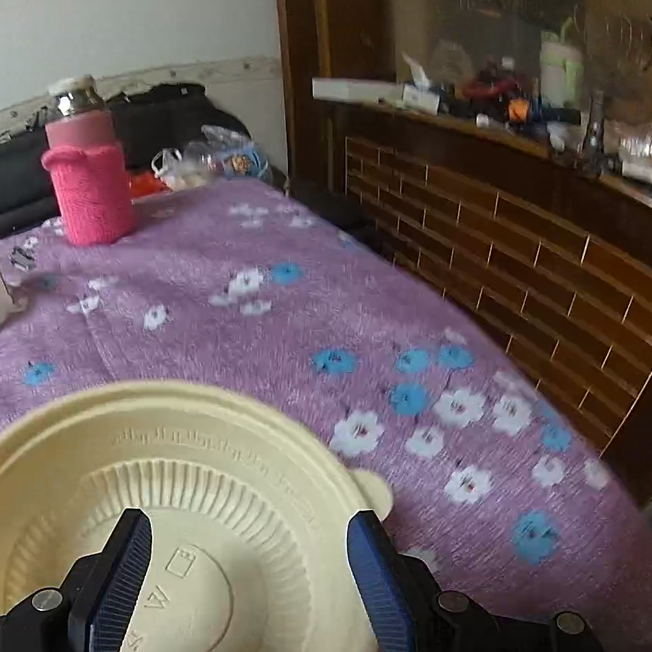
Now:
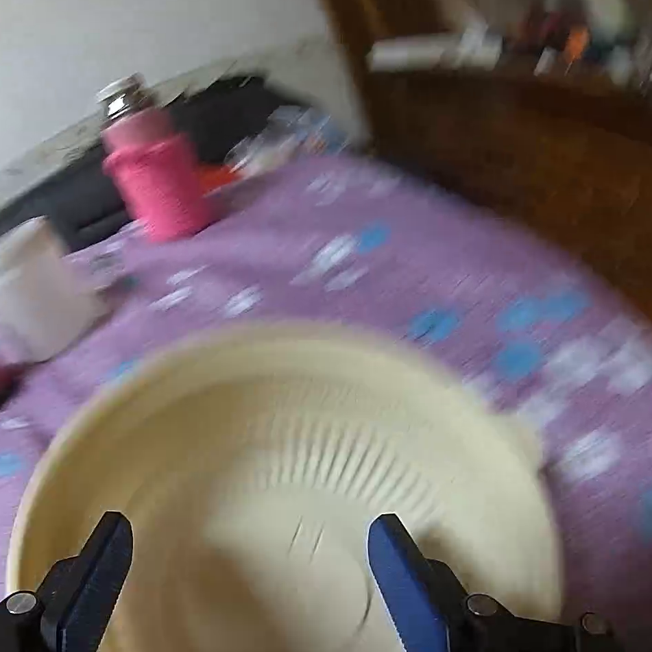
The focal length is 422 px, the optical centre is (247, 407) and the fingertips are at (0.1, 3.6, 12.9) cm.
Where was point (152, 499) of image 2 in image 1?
[59, 508]
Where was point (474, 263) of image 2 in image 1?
[376, 310]
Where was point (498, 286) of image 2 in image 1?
[396, 333]
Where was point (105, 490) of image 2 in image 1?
[21, 496]
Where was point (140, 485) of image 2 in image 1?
[51, 495]
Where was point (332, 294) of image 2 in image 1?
[244, 320]
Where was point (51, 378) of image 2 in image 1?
out of view
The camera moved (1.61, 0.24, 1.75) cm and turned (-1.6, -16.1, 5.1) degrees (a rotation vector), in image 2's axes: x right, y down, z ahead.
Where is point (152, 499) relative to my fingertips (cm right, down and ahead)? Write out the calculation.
In image 1: (59, 508)
Lens distortion: too large to triangulate
Depth: about 14.7 cm
Right of the camera = (x - centre x) * depth / focal length = (152 - 247) * 14.7 / 422 = -3.3 cm
Down from the camera = (y - centre y) * depth / focal length = (499 - 407) * 14.7 / 422 = 3.2 cm
From the fingertips = (right, down, depth) - fingertips = (-3.3, 3.2, 14.7) - (0.1, 3.6, 12.9) = (-3.4, -0.4, 1.8) cm
Is that point where the fingertips would close? no
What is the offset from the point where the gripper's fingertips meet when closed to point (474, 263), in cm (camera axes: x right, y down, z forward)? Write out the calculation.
In image 1: (376, 310)
Lens distortion: too large to triangulate
Depth: about 21.8 cm
Right of the camera: about 13.7 cm
Down from the camera: about -8.7 cm
From the fingertips = (right, down, depth) - fingertips = (13.7, -8.7, 21.8) - (0.1, 3.6, 12.9) = (13.6, -12.3, 8.9) cm
Is that point where the fingertips would close? no
